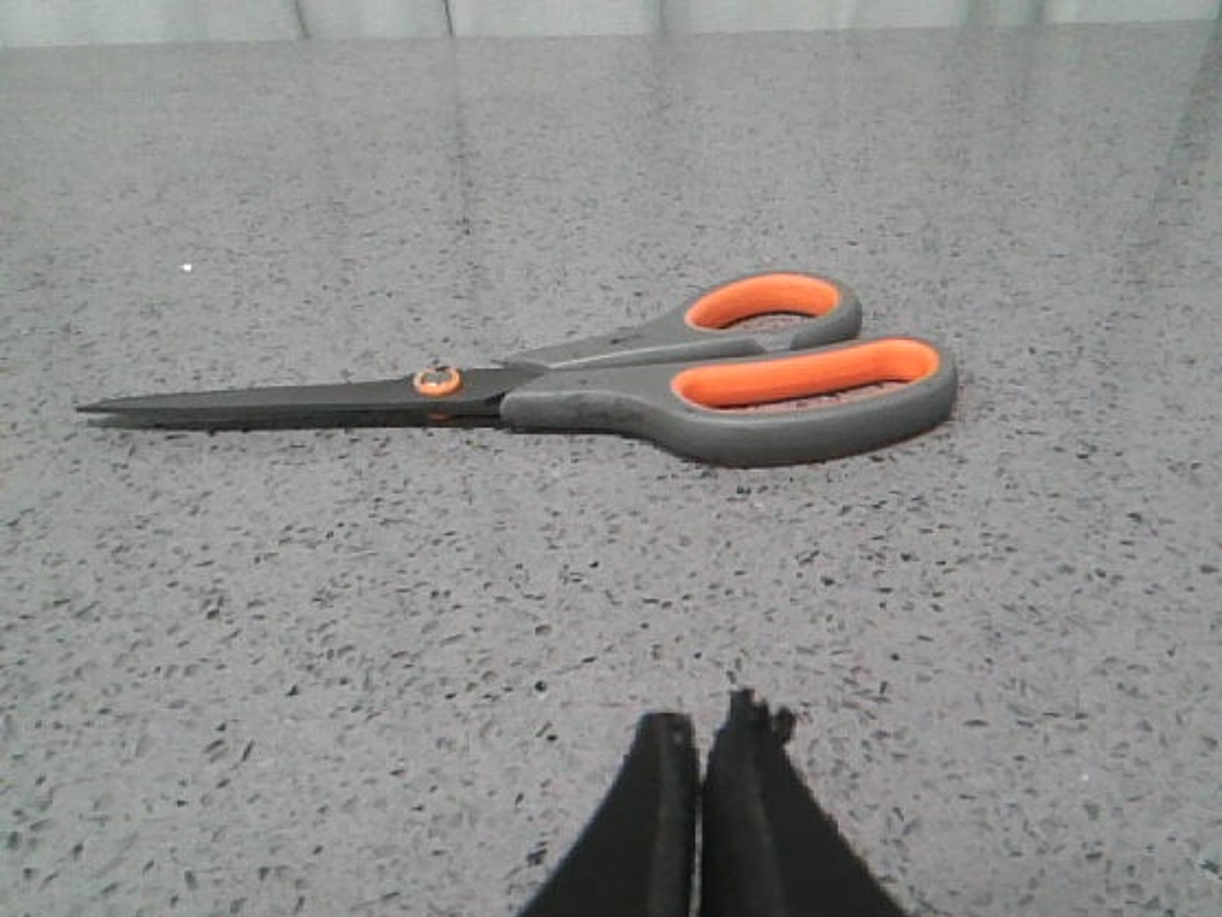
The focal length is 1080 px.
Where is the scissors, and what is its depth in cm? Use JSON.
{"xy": [718, 382], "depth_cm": 25.3}
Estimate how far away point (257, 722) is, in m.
0.180
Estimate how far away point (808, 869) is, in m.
0.082
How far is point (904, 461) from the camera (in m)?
0.242
